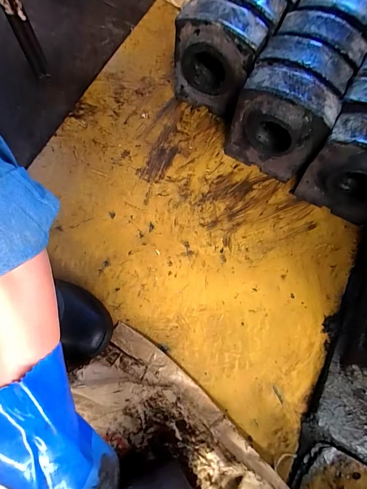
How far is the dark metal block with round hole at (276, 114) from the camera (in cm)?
54.1
